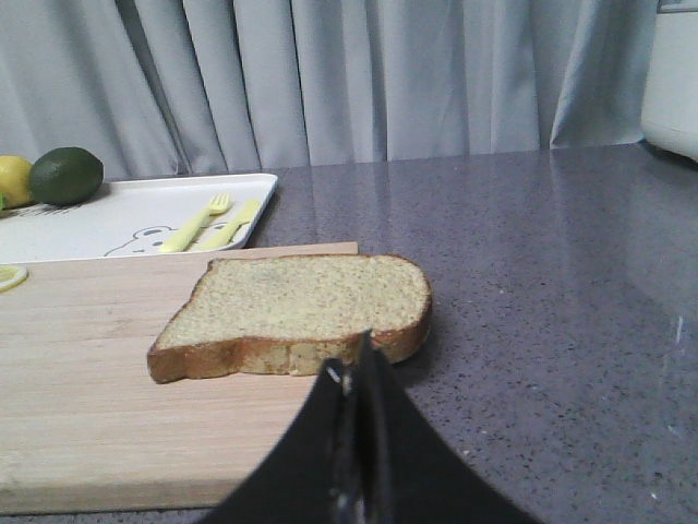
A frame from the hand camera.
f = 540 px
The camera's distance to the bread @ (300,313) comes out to 28.5 centimeters.
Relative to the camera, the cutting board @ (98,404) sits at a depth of 25.6 centimeters.
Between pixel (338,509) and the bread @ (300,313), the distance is 22.3 centimeters.
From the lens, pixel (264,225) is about 54.2 centimeters away.
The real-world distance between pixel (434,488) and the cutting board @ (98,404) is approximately 23.2 centimeters.
